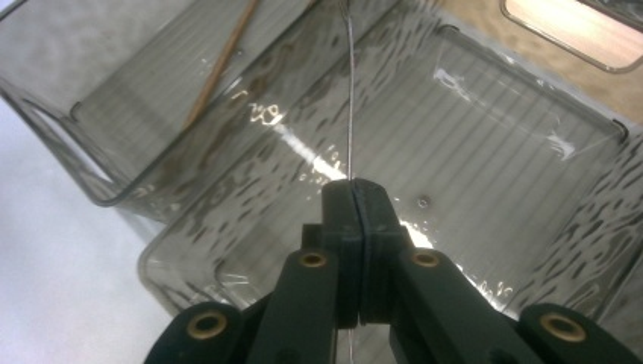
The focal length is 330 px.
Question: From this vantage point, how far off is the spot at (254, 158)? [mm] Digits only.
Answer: 165

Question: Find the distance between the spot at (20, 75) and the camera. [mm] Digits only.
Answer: 224

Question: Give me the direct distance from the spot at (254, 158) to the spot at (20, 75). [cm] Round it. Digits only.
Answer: 19

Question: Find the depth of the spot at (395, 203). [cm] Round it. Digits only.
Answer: 22

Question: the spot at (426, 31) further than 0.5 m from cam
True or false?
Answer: False.

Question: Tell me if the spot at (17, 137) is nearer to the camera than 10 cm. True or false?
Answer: False.

